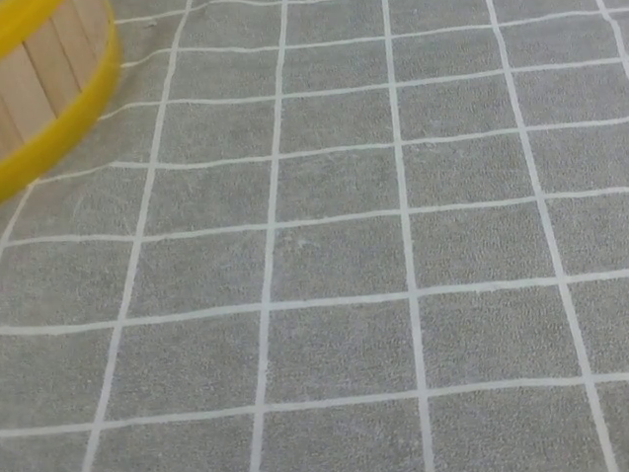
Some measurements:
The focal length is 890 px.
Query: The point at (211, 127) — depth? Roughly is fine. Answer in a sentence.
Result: The camera is separated from the point at (211, 127) by 37 centimetres.
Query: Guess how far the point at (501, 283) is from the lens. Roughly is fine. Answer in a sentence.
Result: The estimated depth of the point at (501, 283) from the camera is 29 centimetres.
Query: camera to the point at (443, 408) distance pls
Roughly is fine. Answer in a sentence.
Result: Along the camera's viewing axis, the point at (443, 408) is 26 centimetres out.
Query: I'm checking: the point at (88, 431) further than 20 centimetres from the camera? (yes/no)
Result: yes
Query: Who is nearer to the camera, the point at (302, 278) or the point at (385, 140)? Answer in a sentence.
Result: The nearer to the camera, of the point at (302, 278) and the point at (385, 140), is the point at (302, 278).
